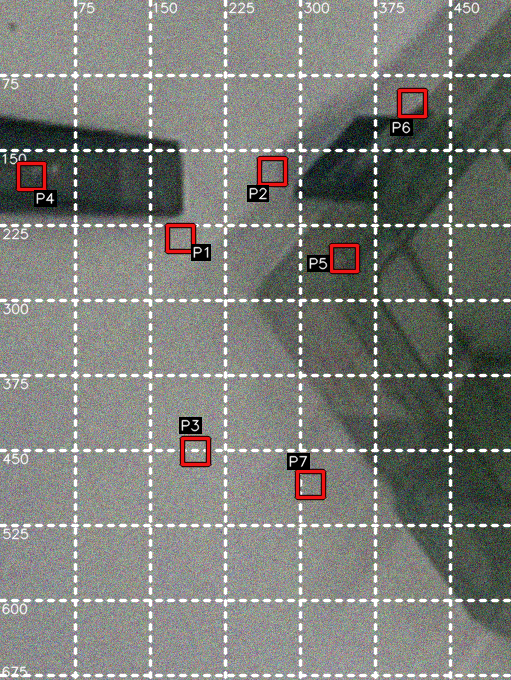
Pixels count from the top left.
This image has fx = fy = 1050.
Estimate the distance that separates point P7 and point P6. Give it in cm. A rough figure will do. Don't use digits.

Ten centimetres.

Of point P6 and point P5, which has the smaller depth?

Point P5.

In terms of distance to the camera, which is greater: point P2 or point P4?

Point P2.

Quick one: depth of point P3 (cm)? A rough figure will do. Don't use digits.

Twenty-three centimetres.

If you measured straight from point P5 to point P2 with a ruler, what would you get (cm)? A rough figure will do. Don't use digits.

Four centimetres.

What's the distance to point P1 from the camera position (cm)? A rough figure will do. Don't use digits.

Twenty-three centimetres.

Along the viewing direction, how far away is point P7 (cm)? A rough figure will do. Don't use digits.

Twenty-five centimetres.

